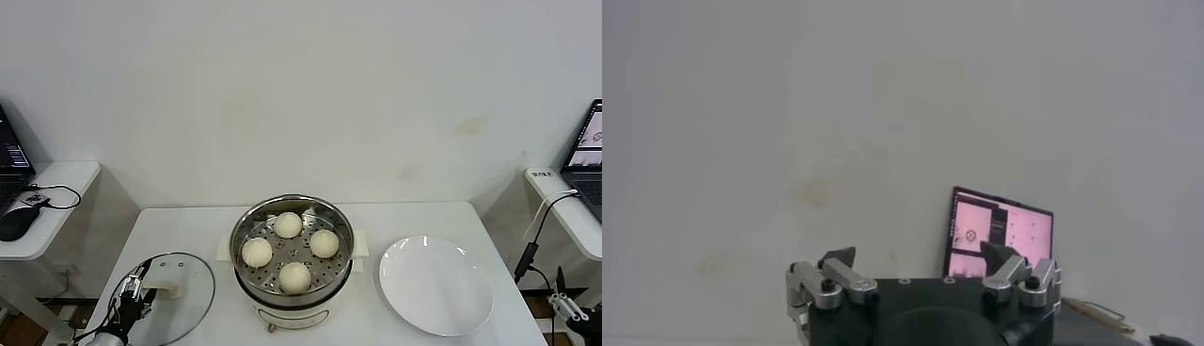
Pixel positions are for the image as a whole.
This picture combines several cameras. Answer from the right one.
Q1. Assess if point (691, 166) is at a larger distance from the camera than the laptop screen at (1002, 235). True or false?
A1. False

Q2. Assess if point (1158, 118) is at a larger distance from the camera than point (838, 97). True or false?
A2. True

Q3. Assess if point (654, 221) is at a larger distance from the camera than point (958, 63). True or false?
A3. False

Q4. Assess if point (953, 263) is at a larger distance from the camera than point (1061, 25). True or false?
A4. False

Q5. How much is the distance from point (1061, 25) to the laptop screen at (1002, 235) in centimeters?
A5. About 66.1 cm

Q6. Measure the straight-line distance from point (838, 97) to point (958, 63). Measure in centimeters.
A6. About 32.9 cm

